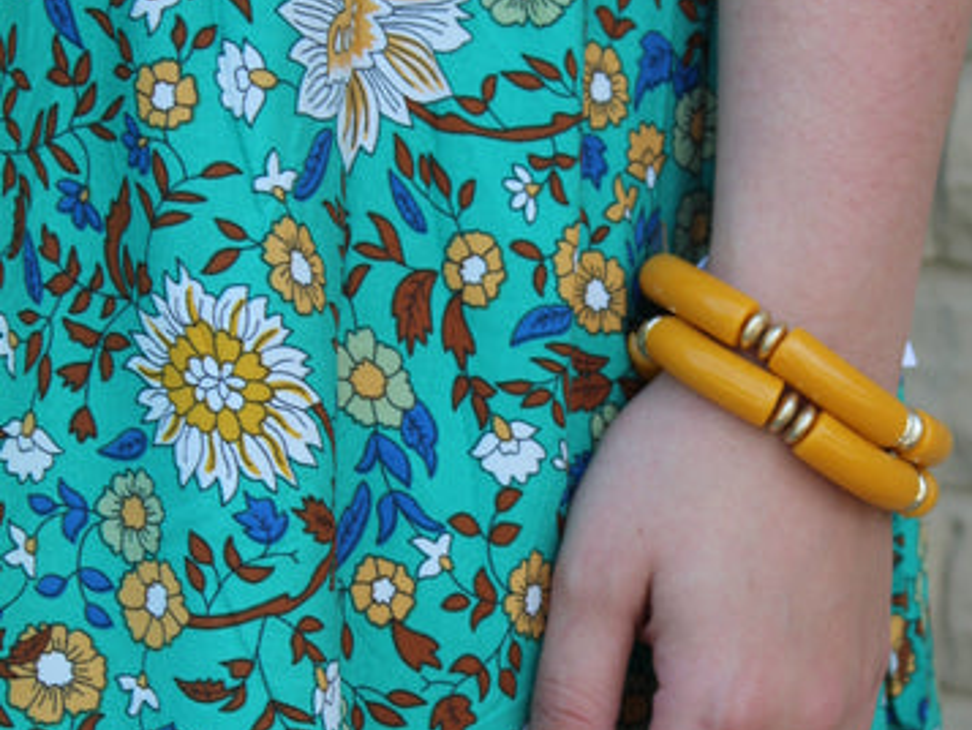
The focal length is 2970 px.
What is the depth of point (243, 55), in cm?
63.9
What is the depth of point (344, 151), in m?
0.663
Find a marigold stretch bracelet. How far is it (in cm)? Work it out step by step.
Pixel: (796, 358)
Edges: (646, 262), (943, 456)
Size in pixels = √((943 − 646)² + (456 − 262)²) = 355 px
Physical size ≈ 8.0 cm
Depth = focal length × physical size ÷ size in pixels = 2970 × 8.0 ÷ 355 = 66.9 cm
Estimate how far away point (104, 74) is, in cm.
64.3
